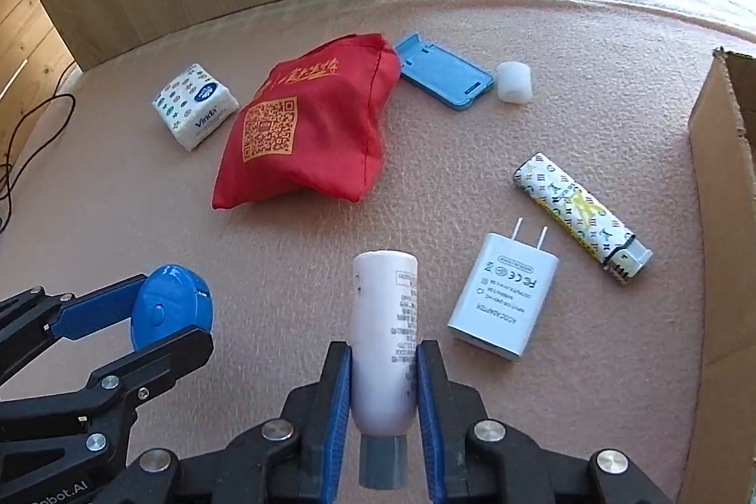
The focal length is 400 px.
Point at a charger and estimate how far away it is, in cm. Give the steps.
Position in the image: (505, 290)
Endpoints: (471, 270), (544, 300)
Span in the image = √((544 − 471)² + (300 − 270)²) = 79 px
Actual span ≈ 3.4 cm
Distance from the camera = focal length × actual span ÷ span in the image = 400 × 3.4 ÷ 79 = 17.2 cm
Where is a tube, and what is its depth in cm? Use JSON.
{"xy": [385, 275], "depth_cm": 11.7}
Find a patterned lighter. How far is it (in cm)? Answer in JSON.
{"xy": [570, 204], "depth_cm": 18.4}
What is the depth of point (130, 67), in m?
0.411
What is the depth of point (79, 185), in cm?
32.9
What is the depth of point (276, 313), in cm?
21.2
